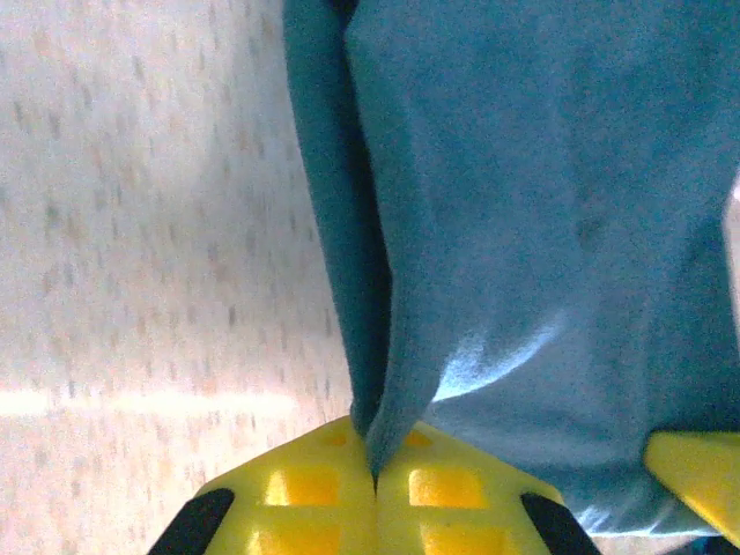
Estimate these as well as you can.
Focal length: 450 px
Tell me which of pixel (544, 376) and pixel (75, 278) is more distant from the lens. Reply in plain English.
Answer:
It would be pixel (544, 376).
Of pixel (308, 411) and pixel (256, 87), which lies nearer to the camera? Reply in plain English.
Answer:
The closer one is pixel (256, 87).
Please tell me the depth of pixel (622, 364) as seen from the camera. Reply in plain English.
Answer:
The camera is 0.181 m from pixel (622, 364).
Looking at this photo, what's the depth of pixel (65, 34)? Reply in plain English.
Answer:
It's roughly 0.100 m from the lens.
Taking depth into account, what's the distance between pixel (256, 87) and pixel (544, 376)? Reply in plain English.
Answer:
I get 0.139 m.
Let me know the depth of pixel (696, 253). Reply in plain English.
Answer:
I'd estimate 0.185 m.
